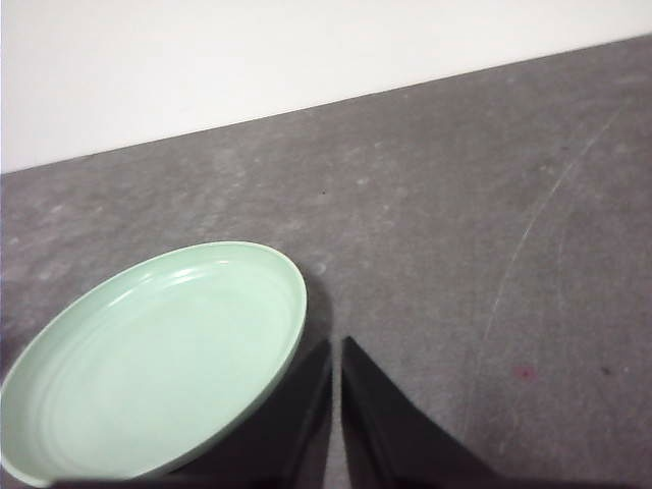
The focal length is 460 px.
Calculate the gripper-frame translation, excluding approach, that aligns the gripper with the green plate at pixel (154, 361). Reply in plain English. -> Slide 12 cm to the left and 11 cm down.
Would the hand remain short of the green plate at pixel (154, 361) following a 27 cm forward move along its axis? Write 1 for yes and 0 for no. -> 0
